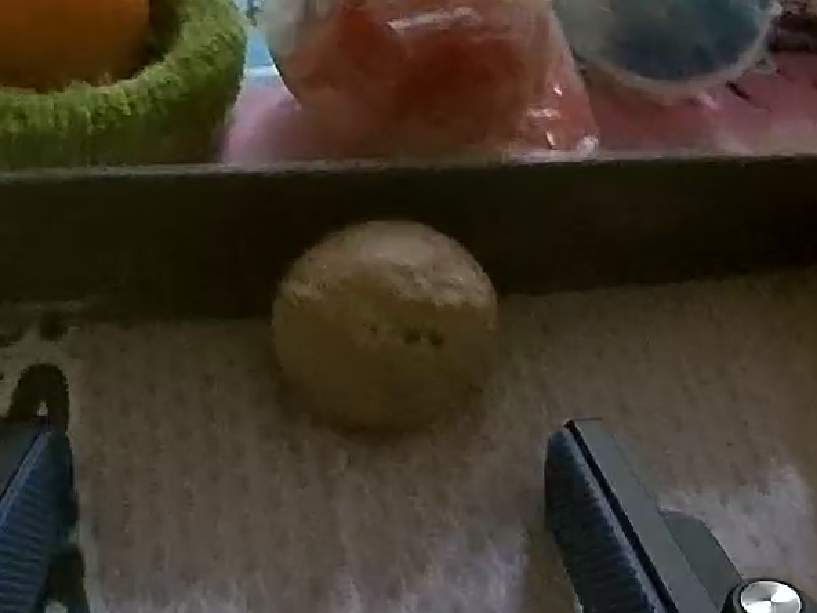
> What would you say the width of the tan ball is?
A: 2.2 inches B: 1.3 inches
B
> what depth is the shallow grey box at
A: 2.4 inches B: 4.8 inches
B
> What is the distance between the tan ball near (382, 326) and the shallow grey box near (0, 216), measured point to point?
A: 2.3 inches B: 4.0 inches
A
